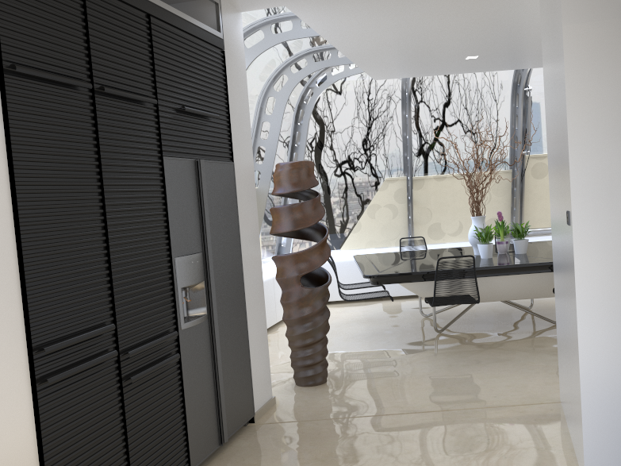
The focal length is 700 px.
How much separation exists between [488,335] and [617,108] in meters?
4.22

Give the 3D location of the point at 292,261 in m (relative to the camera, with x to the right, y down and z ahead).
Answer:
(-0.14, 0.23, 5.58)

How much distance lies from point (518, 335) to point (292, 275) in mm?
2760

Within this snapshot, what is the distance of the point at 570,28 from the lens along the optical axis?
10.8ft

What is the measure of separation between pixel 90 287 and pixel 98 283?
0.07 metres

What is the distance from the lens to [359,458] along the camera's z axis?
4.04 m

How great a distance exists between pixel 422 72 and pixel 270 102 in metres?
1.88

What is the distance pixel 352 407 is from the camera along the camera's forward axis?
5040mm

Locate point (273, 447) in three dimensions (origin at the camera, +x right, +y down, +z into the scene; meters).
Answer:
(-0.23, 1.33, 4.35)

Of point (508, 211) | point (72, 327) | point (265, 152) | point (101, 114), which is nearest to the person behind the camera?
point (72, 327)

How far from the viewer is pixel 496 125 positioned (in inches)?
392

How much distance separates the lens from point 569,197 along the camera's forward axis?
343cm

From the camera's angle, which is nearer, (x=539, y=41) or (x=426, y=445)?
(x=426, y=445)

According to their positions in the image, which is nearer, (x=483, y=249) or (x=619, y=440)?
(x=619, y=440)

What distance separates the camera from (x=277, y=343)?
7.58 metres

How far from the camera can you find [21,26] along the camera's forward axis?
2.77 metres

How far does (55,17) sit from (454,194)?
7.90m

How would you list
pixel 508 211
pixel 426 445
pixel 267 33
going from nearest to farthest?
pixel 426 445 < pixel 267 33 < pixel 508 211

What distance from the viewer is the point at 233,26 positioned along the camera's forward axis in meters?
4.98

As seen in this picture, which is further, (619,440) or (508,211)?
(508,211)

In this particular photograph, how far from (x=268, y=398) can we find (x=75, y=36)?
3036mm

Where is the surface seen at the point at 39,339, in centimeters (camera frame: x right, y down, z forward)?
(-105, 41, 274)

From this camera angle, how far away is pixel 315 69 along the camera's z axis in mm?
8228
